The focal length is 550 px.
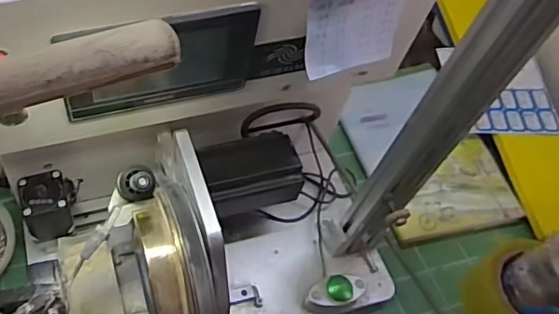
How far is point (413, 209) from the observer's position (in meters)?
0.641

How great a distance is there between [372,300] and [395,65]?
233 millimetres

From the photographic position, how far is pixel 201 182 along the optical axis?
392mm

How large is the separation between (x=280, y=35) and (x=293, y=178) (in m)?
0.175

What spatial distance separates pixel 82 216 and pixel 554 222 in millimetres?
491

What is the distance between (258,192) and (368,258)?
0.489ft

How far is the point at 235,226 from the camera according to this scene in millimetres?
561

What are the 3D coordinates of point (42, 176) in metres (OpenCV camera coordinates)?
(-0.216, 0.019, 0.471)

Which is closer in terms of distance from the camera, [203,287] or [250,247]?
[203,287]

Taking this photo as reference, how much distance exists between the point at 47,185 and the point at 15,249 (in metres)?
0.097

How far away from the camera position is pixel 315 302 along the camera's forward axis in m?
0.537

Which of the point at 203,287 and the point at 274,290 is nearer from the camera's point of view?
the point at 203,287

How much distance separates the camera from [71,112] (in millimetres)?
364

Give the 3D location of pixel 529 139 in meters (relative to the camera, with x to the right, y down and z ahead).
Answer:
(0.270, -0.024, 0.691)

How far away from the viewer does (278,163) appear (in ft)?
1.688

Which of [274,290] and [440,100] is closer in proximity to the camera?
[440,100]

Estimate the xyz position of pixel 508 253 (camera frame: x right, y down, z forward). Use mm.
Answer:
(205, 87, 582)

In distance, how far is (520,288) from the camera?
565 mm

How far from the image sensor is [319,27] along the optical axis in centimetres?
39.2

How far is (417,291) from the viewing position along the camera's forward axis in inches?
23.17

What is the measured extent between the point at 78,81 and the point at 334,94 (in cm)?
39.5
